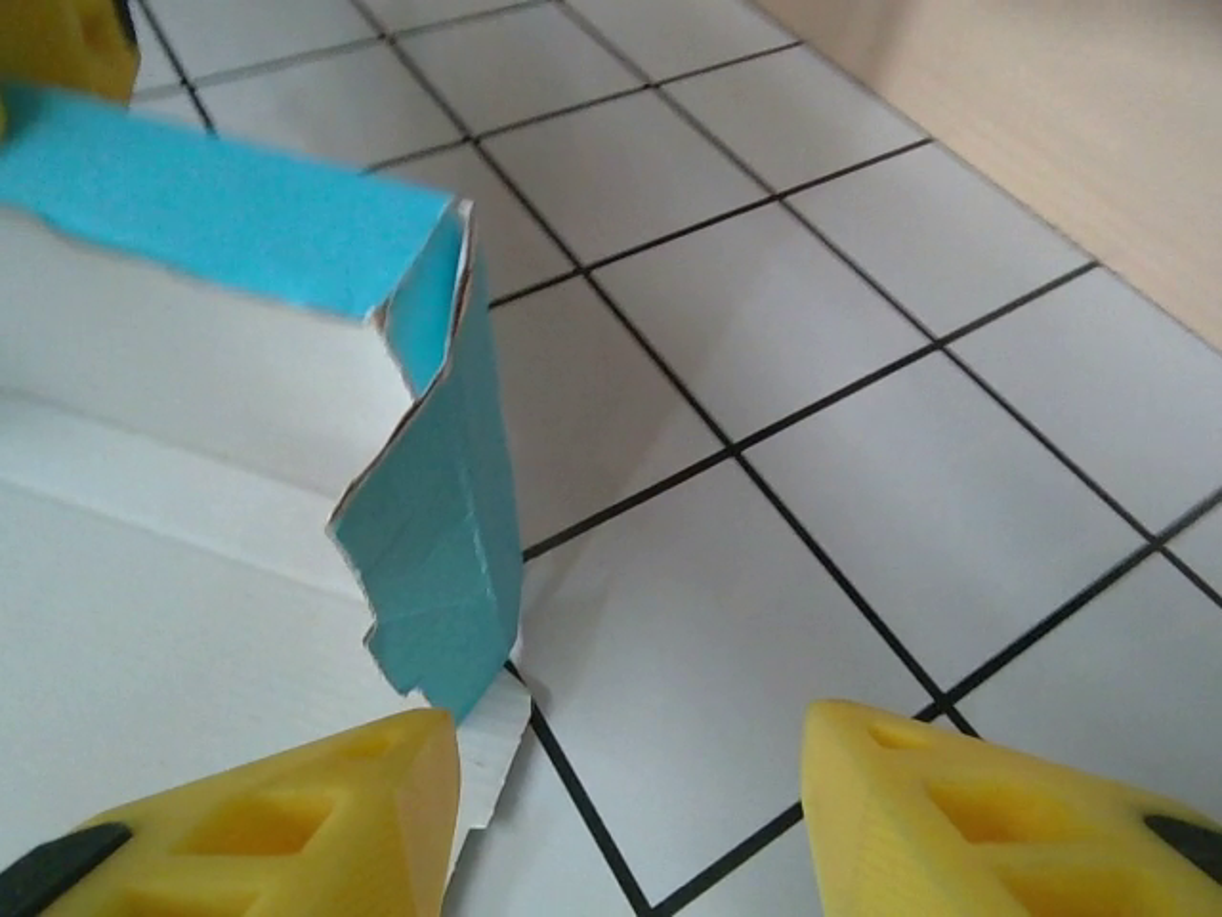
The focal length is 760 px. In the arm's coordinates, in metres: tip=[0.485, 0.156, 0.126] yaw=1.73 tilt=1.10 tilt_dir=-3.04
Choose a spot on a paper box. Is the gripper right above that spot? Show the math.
Paper box: pixel (197, 591)
Where the gripper would land: (575, 877)
Error right in the picture ≈ -0.111 m
Error up in the picture ≈ 0.072 m
Picture right, in the arm's axes = (cos(yaw), sin(yaw)) = (cos(1.73), sin(1.73)) = (-0.159, 0.987)
Picture up, in the arm's axes = (-sin(yaw), cos(yaw)) = (-0.987, -0.159)
Move = error right × picture right + error up × picture up = -0.111 × (-0.159, 0.987) + 0.072 × (-0.987, -0.159) = (-0.053, -0.121) m
Target = tip + move = (0.485, 0.156) + (-0.053, -0.121) = (0.432, 0.035) m
Length of the move = √((-0.053)² + (-0.121)²) = 0.132 m
Lined up (within 0.02 m)? 0.132 ≥ 0.02, so no
